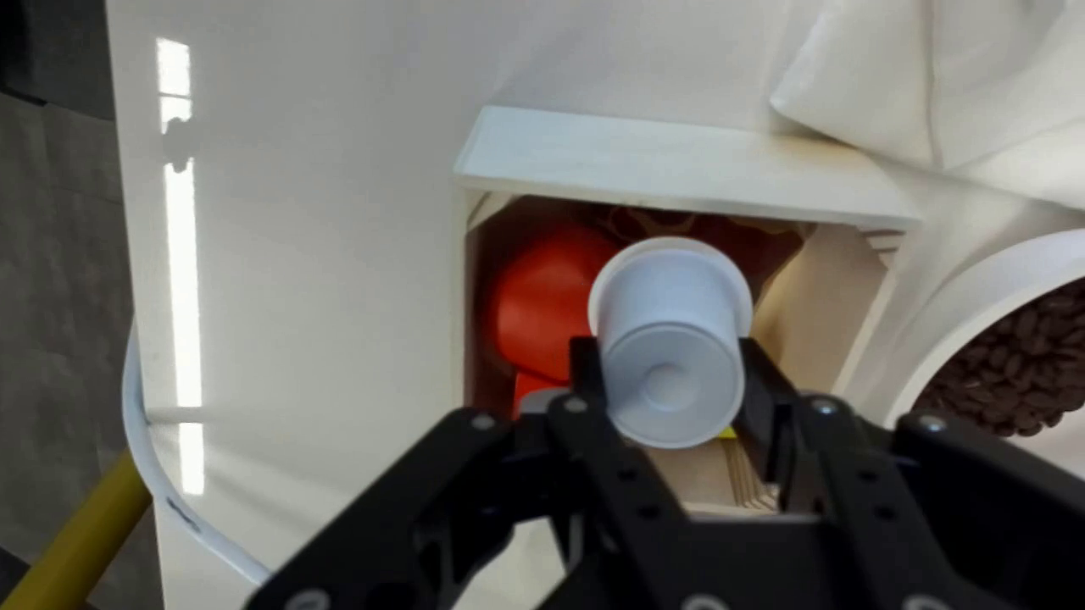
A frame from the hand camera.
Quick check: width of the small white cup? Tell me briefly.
Somewhere near 0.034 metres.
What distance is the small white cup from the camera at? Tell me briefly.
Roughly 0.158 metres.
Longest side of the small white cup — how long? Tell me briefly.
Looks like 0.061 metres.
